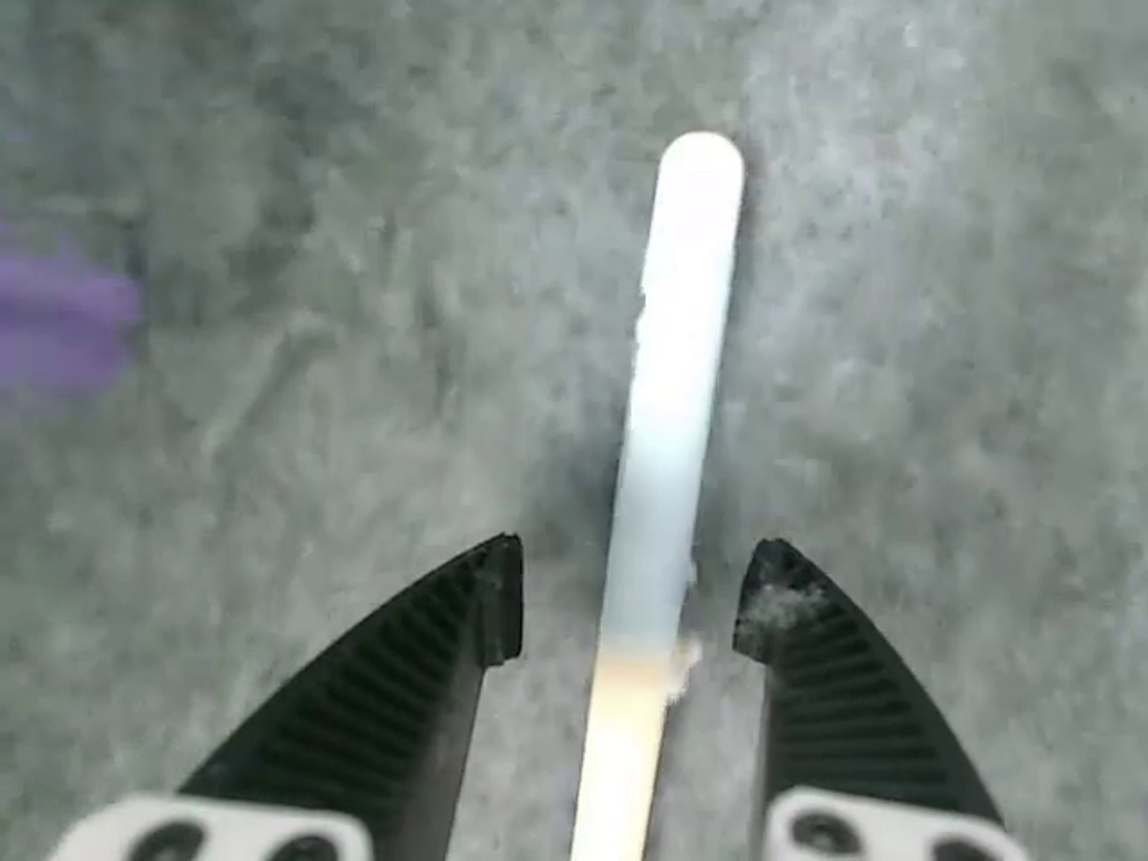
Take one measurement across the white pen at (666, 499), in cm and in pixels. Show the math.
True size ≈ 1.3 cm
Edge pixels: (616, 493), (698, 503)
Size in the image = √((698 − 616)² + (503 − 493)²) = 83 px
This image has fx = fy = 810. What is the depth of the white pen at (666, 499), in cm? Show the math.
Depth = focal length × true size ÷ size in the image = 810 × 1.3 ÷ 83 = 12.7 cm
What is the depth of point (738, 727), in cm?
14.2
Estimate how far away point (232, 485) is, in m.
0.129
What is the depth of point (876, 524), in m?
0.132
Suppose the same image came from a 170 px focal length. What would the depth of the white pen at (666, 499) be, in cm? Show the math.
Depth = focal length × true size ÷ size in the image = 170 × 1.3 ÷ 83 = 2.7 cm
